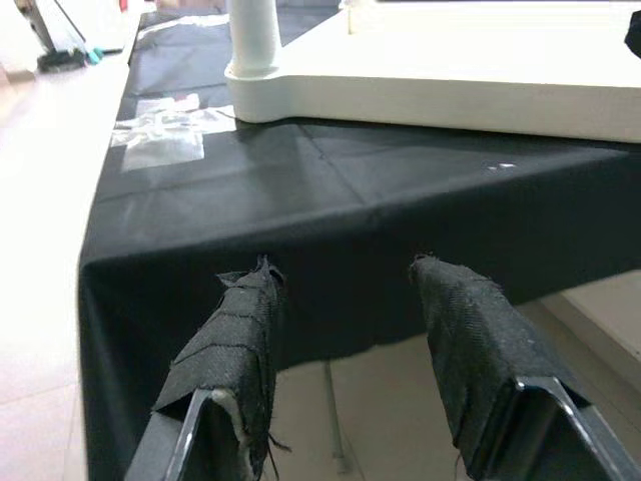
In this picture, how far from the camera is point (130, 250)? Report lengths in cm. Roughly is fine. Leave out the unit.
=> 20
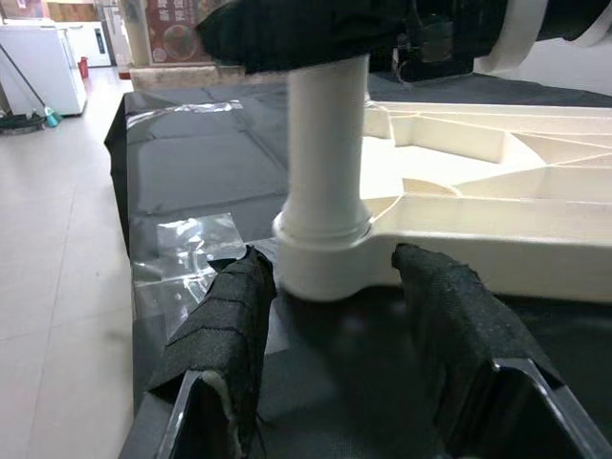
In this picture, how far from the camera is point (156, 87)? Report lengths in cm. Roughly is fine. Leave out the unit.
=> 110
